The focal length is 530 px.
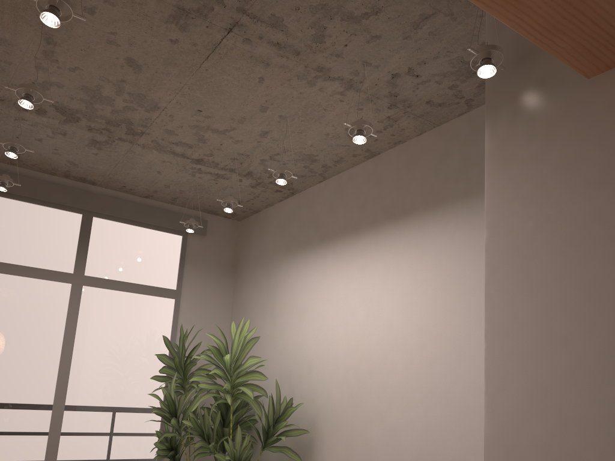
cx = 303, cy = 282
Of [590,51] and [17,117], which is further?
[17,117]

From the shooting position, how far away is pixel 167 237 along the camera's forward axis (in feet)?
18.4

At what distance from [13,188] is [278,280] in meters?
2.54

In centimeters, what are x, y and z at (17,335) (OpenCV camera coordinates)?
(-255, 48, 472)

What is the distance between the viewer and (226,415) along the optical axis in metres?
4.54

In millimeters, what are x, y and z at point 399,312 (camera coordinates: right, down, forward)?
(654, 209, 3635)

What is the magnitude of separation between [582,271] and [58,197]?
4.62 meters

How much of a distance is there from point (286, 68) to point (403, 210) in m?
1.29

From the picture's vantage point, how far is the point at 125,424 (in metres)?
5.14

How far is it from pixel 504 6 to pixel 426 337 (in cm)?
214

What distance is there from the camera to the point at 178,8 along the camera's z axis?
262 centimetres

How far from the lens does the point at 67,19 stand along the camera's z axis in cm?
212

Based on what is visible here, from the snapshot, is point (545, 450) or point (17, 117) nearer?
point (545, 450)

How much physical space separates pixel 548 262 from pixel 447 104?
1707mm

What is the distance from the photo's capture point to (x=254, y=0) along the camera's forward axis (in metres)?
2.53

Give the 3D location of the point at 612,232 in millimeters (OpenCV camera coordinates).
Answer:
(1043, -167, 1787)

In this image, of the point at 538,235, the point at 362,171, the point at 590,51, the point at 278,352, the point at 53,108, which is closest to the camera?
the point at 590,51

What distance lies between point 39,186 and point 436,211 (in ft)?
12.0

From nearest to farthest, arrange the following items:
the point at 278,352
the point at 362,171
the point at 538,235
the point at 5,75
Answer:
the point at 538,235
the point at 5,75
the point at 362,171
the point at 278,352

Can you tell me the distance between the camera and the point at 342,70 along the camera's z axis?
9.98 feet

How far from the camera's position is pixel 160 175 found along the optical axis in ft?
15.9

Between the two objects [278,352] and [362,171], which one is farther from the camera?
[278,352]

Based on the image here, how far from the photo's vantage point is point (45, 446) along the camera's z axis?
474 centimetres
